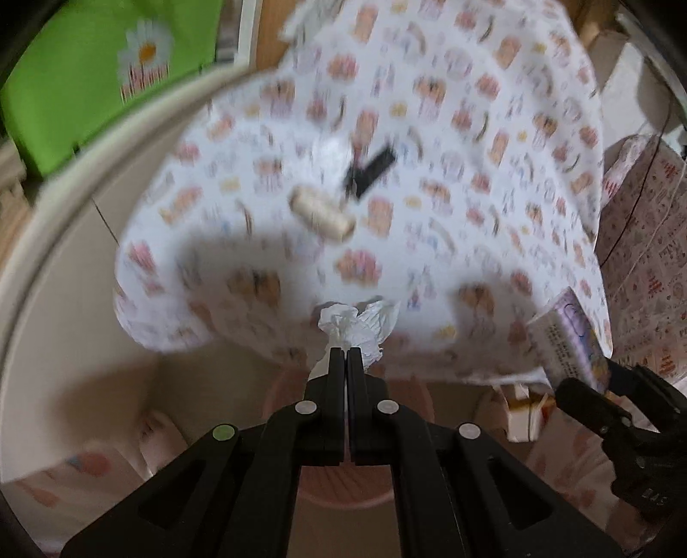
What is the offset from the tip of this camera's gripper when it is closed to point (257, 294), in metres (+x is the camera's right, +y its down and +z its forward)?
(-0.055, -0.029, 0.035)

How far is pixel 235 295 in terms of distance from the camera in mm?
167

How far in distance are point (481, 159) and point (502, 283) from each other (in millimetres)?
160

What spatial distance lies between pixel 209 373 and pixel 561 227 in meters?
0.702

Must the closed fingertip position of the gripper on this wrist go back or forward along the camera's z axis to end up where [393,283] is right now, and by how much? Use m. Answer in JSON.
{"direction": "forward", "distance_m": 0.052}

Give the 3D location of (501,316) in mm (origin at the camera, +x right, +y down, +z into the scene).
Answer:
(131, 25, 188)

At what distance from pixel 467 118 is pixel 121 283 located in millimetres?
394

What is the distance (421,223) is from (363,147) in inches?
4.49

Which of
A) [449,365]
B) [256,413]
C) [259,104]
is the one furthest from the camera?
[256,413]

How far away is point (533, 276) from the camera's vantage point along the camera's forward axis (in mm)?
225

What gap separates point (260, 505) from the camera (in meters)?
0.039

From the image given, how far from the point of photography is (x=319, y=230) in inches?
7.46

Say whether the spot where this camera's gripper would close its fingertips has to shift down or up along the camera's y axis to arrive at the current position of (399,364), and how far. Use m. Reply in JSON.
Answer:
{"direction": "down", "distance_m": 0.031}

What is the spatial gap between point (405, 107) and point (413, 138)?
3.8 centimetres

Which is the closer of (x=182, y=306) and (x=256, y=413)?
(x=182, y=306)

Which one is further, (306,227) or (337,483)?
(337,483)

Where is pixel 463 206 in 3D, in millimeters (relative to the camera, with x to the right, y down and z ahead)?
(130, -86, 253)

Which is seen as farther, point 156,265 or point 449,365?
point 449,365

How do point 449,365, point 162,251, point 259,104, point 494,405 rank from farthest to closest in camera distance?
1. point 494,405
2. point 259,104
3. point 449,365
4. point 162,251

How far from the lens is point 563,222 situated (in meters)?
0.286

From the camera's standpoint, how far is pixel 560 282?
236 millimetres

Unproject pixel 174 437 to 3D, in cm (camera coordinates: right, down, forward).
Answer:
(-33.4, 30.0, 38.3)

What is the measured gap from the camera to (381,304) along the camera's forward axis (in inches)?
6.29

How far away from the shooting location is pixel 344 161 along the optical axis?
0.699 ft

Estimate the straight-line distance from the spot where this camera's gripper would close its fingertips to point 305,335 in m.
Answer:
0.071

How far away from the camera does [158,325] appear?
9.67 inches

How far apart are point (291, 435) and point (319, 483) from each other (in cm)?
34.9
